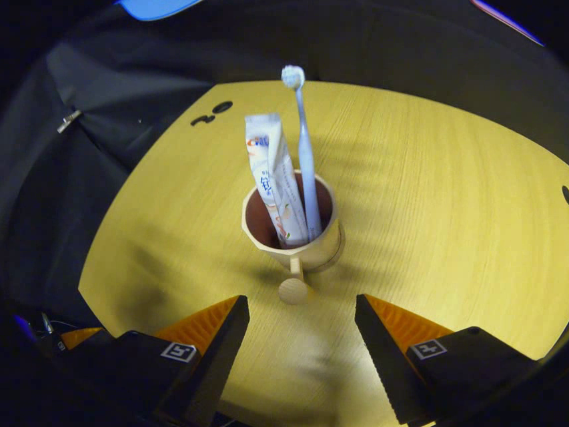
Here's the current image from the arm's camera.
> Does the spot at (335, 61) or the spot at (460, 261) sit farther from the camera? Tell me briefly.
The spot at (335, 61), by depth.
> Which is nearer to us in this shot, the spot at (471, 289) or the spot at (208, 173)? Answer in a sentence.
That would be the spot at (471, 289).
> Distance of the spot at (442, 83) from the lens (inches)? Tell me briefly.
Around 10.4 inches.
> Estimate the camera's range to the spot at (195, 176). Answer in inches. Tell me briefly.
Somewhere near 16.0 inches.
